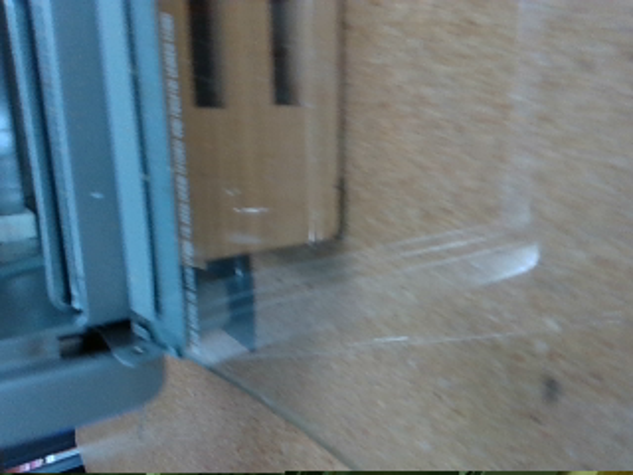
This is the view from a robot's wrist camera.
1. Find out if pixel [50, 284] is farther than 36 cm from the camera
no
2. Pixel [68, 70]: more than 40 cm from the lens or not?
no
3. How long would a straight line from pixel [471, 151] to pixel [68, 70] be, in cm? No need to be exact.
It's about 10 cm.
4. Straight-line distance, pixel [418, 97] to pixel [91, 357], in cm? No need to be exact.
They're about 11 cm apart.
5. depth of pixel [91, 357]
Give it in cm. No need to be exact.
16 cm.
